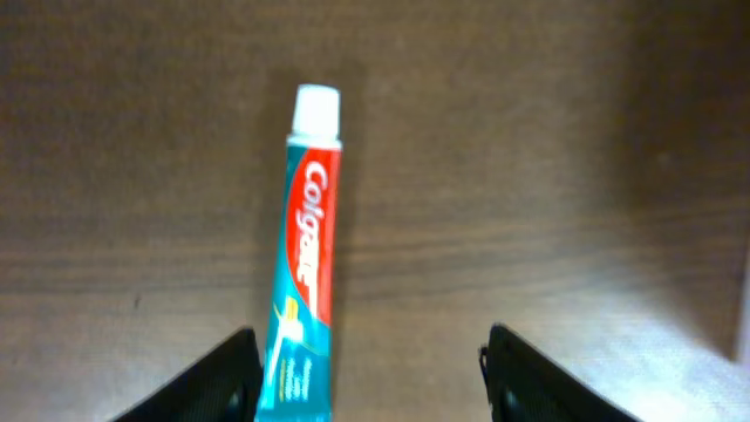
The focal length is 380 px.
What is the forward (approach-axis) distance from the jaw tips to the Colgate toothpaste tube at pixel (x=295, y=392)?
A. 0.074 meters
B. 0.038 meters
B
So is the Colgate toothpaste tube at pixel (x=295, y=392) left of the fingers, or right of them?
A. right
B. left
B
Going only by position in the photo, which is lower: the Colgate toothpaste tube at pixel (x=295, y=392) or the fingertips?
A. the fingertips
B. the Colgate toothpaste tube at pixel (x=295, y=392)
B
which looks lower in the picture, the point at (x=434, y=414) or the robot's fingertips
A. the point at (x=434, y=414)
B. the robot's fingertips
A
